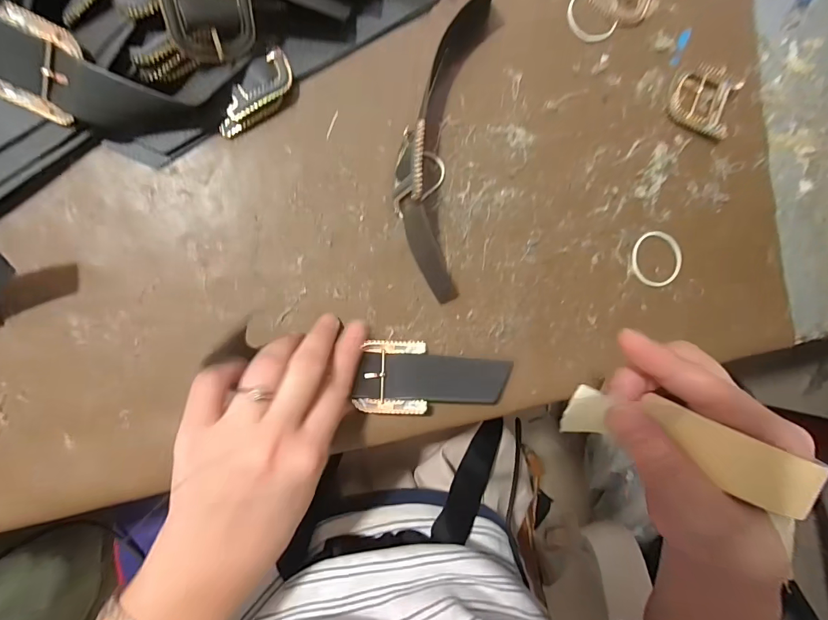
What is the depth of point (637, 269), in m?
0.298
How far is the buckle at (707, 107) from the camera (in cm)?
30.4
